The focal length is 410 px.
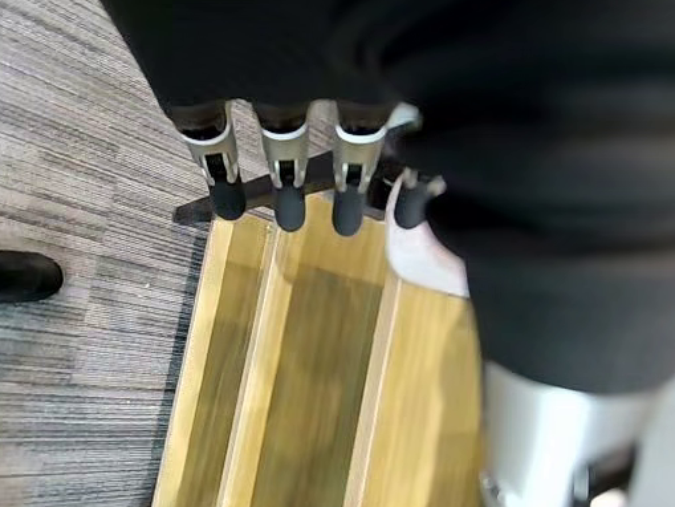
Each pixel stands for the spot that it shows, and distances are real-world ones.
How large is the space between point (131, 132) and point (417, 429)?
0.562 m

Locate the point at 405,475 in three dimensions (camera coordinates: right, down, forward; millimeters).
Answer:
(51, 168, 297)

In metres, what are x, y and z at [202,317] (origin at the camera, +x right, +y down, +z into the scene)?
(-0.190, 0.092, 0.583)

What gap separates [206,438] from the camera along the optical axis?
0.570 meters

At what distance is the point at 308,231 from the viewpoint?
0.460 m

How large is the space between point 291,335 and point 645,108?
43.4 centimetres

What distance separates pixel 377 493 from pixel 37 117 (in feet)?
1.968

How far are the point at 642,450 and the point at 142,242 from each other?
651mm

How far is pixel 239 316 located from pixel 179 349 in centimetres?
13.1

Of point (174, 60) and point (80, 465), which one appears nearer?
point (174, 60)

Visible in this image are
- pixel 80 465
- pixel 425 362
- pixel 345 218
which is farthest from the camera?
pixel 80 465

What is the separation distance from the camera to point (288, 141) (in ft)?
0.492

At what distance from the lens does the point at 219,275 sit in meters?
0.595

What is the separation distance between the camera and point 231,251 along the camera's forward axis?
603 millimetres

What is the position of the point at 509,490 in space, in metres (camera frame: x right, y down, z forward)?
(0.027, 0.037, 0.061)

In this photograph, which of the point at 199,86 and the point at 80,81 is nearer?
the point at 199,86

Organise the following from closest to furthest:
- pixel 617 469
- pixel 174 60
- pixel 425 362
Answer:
pixel 617 469 < pixel 174 60 < pixel 425 362

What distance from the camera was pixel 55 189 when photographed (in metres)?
0.564

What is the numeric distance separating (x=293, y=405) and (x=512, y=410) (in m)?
0.427

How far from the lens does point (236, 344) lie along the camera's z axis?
0.598 metres

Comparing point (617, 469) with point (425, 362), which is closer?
point (617, 469)

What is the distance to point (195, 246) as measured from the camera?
669mm

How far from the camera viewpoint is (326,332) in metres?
0.478
